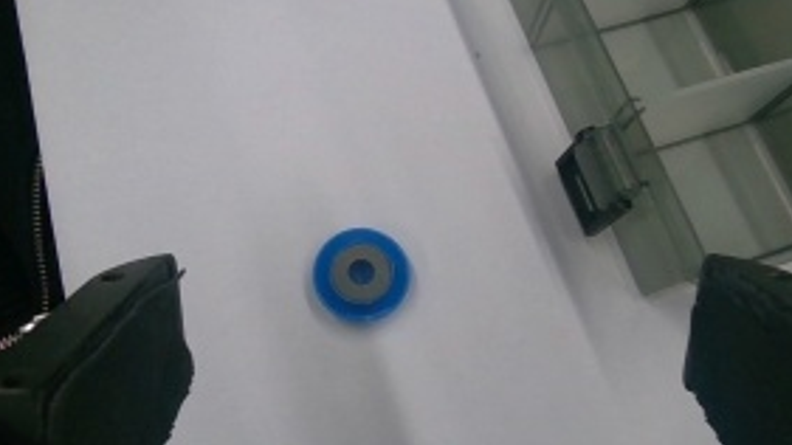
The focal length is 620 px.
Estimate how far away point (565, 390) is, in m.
0.18
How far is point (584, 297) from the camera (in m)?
0.19
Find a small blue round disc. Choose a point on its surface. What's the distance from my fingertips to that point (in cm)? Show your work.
Where the fingertips would meet: at (427, 280), depth: about 11.2 cm
Small blue round disc: at (362, 266), depth: about 18.6 cm
Ahead = object depth - fingertip depth = 18.6 - 11.2 = 7.4 cm
Right of the fingertips: about -1.4 cm
Down from the fingertips: about 0.0 cm
Distance = sqrt(ahead^2 + right^2 + down^2) = sqrt(7.4^2 + (-1.4)^2 + 0.0^2) = 7.5 cm
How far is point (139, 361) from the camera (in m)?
0.08
